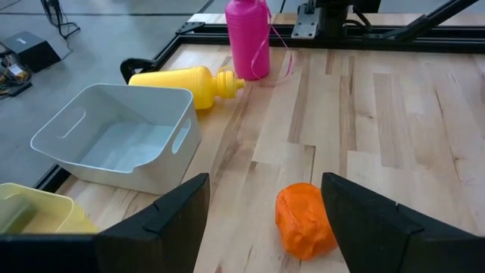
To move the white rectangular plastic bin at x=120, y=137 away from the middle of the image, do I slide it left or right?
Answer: Left
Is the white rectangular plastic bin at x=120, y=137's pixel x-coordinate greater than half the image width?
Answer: No
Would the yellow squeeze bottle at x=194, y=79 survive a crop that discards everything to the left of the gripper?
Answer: No
